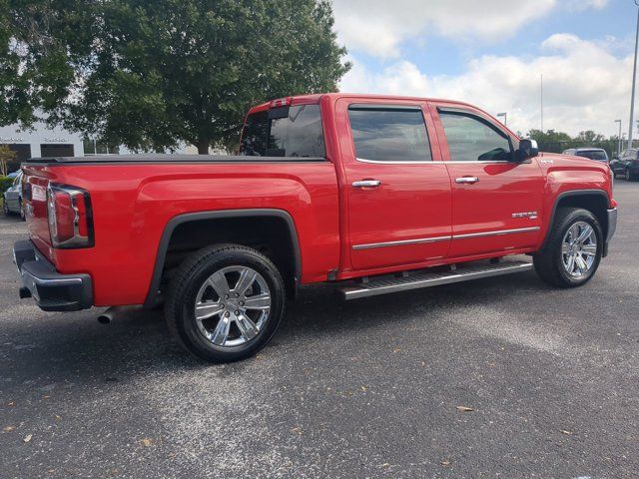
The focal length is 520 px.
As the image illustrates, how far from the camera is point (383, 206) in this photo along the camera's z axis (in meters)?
4.27

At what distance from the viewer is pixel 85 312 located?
5.09 m

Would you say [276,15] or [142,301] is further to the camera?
[276,15]

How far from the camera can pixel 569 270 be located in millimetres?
5641

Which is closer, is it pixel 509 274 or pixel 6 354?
pixel 6 354

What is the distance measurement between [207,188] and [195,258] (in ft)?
1.64

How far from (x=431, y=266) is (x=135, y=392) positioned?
109 inches

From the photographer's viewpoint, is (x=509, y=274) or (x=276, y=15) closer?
(x=509, y=274)

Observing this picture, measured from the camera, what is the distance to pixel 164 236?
11.2 ft

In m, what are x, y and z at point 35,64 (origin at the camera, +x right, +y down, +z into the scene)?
(-8.31, -5.13, 15.12)

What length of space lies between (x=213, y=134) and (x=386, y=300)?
14861 mm

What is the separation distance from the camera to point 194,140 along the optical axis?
63.7 feet

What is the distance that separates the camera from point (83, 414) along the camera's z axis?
10.0 ft

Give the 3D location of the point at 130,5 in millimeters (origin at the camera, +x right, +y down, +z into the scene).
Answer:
(-5623, -6958, 15367)

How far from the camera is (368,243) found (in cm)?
426

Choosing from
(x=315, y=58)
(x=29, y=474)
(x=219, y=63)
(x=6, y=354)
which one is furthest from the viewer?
(x=315, y=58)

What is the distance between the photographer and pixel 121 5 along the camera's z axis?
15234 millimetres

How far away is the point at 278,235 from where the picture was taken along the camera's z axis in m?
4.12

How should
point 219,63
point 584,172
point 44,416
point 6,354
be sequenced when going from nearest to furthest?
1. point 44,416
2. point 6,354
3. point 584,172
4. point 219,63

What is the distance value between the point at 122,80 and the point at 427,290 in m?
12.5

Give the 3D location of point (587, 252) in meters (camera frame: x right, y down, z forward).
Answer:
(2.99, 0.15, 5.77)

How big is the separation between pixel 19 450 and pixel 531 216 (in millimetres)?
4698

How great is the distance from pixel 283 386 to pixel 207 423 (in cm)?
60
